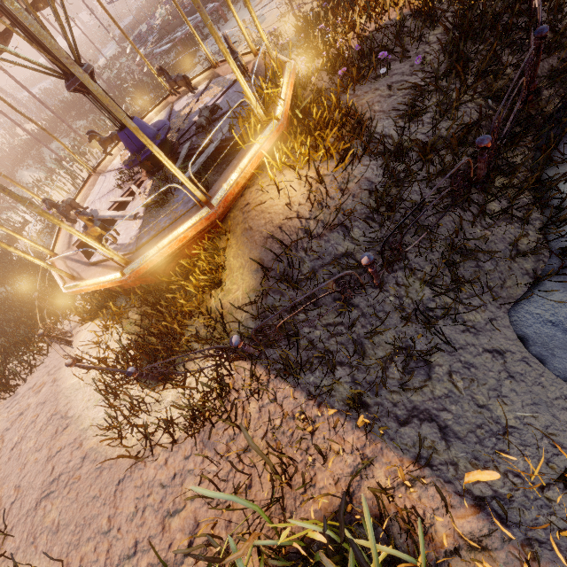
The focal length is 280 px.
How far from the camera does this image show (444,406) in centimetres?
315

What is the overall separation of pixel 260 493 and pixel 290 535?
0.50m

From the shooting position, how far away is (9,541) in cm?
395

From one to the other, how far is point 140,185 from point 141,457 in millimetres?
6448

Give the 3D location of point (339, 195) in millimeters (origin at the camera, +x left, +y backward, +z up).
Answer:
(-860, -4336, 1348)

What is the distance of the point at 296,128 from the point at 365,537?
21.3 ft

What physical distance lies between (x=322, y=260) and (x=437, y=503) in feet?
9.73

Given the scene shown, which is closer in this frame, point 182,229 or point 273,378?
point 273,378

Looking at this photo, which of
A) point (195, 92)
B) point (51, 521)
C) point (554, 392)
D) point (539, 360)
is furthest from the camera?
point (195, 92)

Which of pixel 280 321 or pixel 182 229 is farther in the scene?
pixel 182 229

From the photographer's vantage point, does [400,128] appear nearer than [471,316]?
No

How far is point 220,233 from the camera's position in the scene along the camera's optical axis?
5.57 metres

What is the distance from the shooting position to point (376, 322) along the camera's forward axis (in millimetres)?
3777

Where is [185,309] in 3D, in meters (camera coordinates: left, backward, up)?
(1.80, -5.20, -0.48)

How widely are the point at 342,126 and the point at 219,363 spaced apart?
4884 millimetres

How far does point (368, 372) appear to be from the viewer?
3.56 m

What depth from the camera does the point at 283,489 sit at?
10.2ft

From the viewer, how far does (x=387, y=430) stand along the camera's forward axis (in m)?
3.20

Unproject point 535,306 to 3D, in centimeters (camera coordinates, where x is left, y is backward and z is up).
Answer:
(-315, -354, -29)

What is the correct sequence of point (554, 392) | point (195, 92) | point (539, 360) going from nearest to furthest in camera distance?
point (554, 392) < point (539, 360) < point (195, 92)

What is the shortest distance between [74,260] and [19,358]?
3.06m

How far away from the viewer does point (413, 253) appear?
3943 mm

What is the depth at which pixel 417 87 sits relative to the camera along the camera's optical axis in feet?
16.6
